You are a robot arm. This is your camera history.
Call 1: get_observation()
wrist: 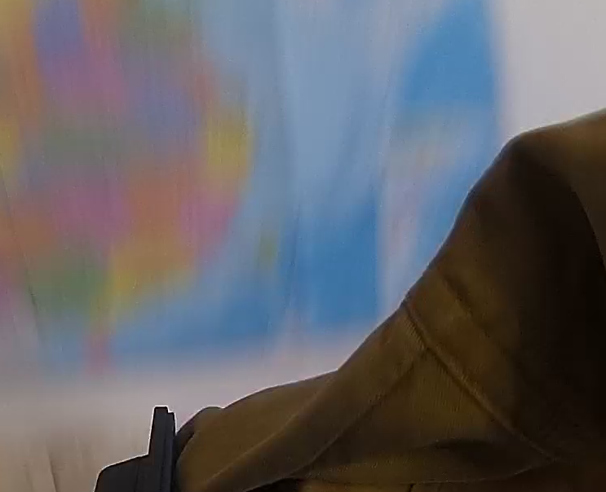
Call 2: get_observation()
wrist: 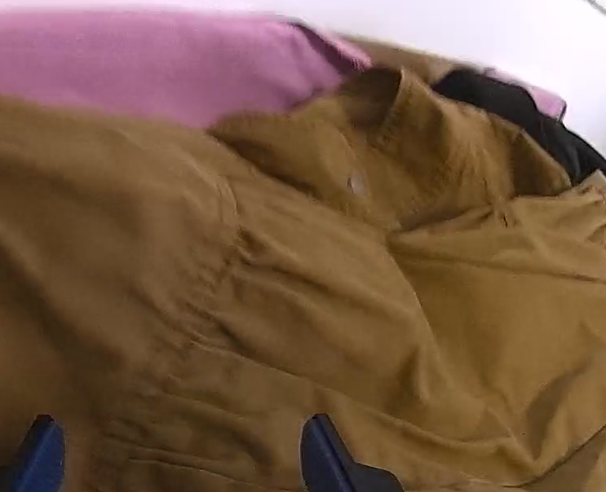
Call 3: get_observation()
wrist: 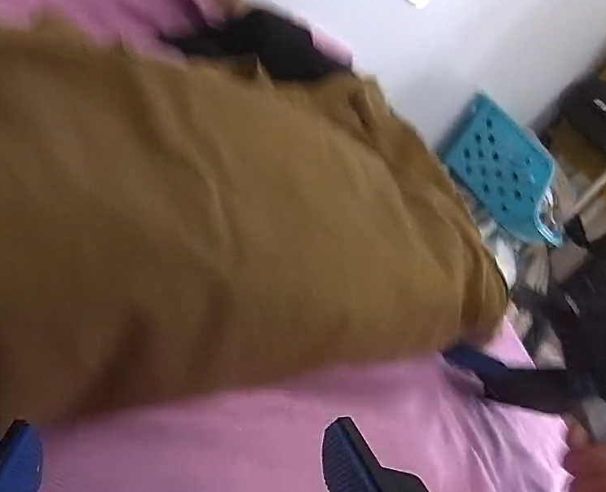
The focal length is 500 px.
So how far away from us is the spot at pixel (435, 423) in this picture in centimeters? 29.5
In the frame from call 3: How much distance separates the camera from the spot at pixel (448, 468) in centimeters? 27.4
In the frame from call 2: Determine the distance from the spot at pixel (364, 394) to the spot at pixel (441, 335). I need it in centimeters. 5.8
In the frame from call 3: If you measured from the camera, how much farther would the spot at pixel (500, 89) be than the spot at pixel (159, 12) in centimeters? 54.6
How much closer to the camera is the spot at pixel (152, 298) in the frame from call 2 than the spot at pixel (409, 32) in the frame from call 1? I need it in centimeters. 27.6
